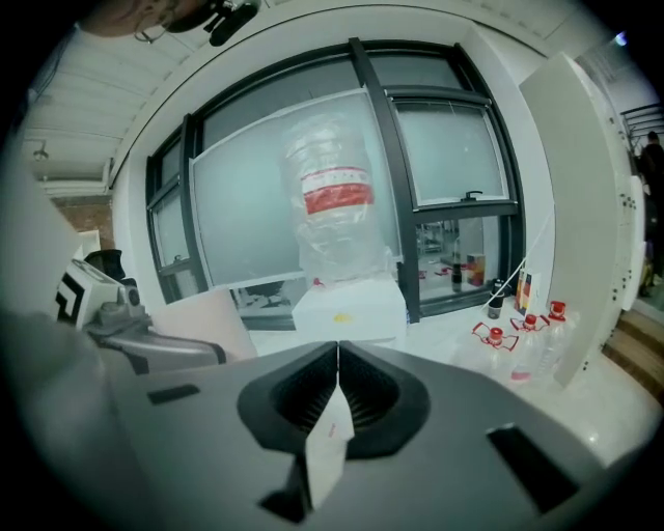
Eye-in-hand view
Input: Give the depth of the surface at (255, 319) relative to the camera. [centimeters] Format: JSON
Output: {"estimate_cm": 121.8}
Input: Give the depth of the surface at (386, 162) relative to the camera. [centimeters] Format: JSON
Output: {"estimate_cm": 81.3}
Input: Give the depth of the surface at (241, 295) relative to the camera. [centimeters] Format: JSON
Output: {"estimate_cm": 126.0}
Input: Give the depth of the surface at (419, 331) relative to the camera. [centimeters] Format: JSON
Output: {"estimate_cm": 81.8}
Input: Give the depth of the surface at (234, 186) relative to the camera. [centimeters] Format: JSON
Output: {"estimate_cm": 97.7}
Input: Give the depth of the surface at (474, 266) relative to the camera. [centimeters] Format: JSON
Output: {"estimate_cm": 108.4}
